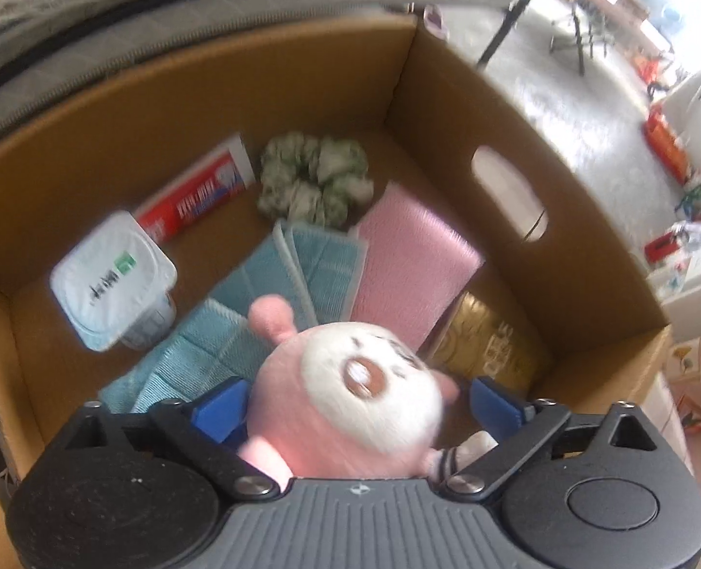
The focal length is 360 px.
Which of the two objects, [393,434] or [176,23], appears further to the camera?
[176,23]

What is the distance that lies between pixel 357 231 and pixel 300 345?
0.397 ft

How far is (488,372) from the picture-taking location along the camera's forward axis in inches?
8.24

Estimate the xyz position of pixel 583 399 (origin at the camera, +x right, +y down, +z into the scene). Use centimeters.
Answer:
(13.5, 6.6, 17.2)

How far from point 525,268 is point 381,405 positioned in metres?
0.19

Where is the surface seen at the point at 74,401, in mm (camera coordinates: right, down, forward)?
(-177, 73, 174)

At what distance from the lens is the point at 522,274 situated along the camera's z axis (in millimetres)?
255

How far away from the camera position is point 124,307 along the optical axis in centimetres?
15.6

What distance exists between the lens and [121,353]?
19.2cm

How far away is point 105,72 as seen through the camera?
45.9 centimetres

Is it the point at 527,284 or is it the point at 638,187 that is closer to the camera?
the point at 527,284

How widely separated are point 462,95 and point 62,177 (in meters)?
0.26

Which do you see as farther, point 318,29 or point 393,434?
point 318,29

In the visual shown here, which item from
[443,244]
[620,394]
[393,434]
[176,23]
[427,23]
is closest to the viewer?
[393,434]

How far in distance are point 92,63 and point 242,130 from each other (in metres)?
0.51

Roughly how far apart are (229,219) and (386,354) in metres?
0.17

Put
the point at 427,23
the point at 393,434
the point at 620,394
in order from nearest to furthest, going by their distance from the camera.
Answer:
the point at 393,434
the point at 620,394
the point at 427,23

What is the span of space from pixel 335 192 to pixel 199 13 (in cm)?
54.6

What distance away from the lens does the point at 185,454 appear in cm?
6.5

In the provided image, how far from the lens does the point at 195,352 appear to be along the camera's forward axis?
0.607 feet

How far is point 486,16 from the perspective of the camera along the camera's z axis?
1322 millimetres

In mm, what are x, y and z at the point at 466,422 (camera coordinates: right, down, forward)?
(76, 91, 218)

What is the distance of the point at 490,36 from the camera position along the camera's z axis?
4.041 ft
